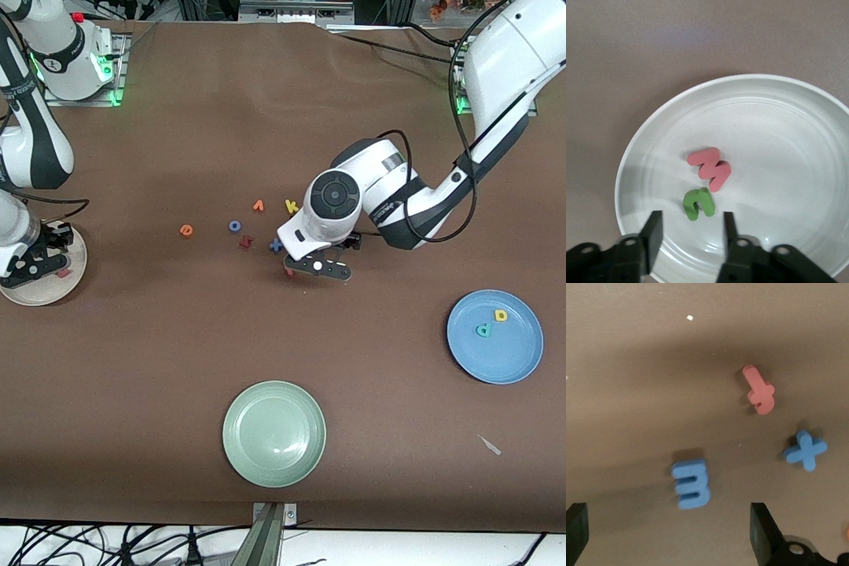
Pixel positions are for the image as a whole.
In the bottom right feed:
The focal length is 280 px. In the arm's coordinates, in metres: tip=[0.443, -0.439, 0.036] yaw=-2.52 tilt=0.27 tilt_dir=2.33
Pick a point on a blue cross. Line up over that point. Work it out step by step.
Blue cross: at (806, 450)
Spot straight below the gripper: (670, 466)
Gap right in the image ≈ 0.100 m
Gap up in the image ≈ 0.009 m
Image right, in the arm's axes = (cos(yaw), sin(yaw)) = (cos(-2.52), sin(-2.52)) = (-0.813, -0.582)
Image up, in the arm's axes = (-sin(yaw), cos(yaw)) = (0.582, -0.813)
Move = gap right × image right + gap up × image up = 0.100 × (-0.813, -0.582) + 0.009 × (0.582, -0.813) = (-0.076, -0.066) m
New position = tip + move = (0.443, -0.439) + (-0.076, -0.066) = (0.367, -0.505) m
Length of the move = √((-0.076)² + (-0.066)²) = 0.101 m
Lined up before moving (within 0.02 m)? 0.101 ≥ 0.02, so no
